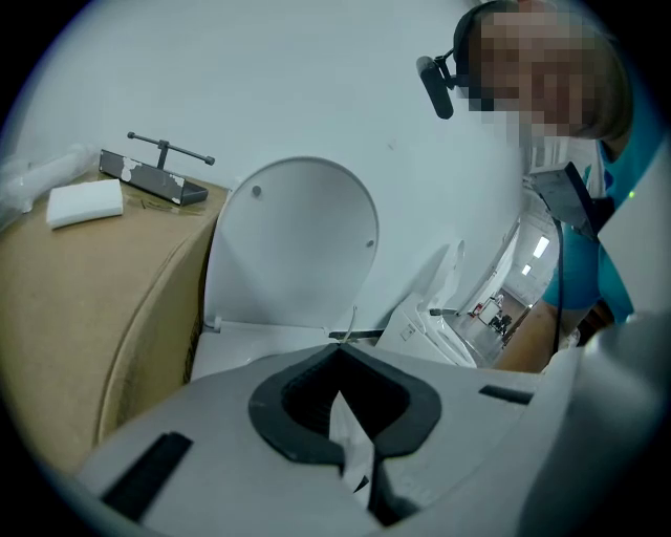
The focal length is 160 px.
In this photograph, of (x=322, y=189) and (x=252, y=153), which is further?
(x=252, y=153)

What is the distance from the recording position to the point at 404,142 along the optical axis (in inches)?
19.66

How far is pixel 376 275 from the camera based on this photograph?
0.84m

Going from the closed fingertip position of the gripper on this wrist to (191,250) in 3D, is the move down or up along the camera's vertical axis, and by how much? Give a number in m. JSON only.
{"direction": "up", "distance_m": 0.072}

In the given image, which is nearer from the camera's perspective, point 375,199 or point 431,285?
point 375,199

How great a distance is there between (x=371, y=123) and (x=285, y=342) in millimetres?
720

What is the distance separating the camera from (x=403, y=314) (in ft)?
3.28

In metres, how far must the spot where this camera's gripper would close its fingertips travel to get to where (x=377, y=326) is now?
1.17

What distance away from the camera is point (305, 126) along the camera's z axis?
1.208 ft

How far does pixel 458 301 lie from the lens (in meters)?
1.97

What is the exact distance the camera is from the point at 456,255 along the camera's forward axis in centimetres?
101.5

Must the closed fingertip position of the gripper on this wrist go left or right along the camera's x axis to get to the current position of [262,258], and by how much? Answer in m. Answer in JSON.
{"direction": "left", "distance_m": 0.152}

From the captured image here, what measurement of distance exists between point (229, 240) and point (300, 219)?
0.13 meters

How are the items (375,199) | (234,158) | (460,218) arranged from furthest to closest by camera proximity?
(460,218) → (375,199) → (234,158)

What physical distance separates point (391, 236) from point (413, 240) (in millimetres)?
178

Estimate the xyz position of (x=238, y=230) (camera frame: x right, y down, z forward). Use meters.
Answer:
(-0.170, -0.062, 0.242)

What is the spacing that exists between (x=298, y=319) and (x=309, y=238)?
221 mm

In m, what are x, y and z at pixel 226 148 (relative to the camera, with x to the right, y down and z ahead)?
(-0.302, -0.322, 0.319)

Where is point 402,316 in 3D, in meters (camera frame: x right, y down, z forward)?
(0.435, 0.337, 1.001)

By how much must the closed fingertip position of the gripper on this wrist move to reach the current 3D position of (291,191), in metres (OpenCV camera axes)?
(-0.088, -0.184, 0.145)

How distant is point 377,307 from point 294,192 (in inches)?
36.29

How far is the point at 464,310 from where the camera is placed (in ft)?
8.38

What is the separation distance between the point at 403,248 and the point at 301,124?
712 millimetres

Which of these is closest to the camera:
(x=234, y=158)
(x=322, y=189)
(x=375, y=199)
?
(x=322, y=189)

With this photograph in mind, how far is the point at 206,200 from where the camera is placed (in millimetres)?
262

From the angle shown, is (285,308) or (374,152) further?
(374,152)

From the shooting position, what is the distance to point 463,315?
2755mm
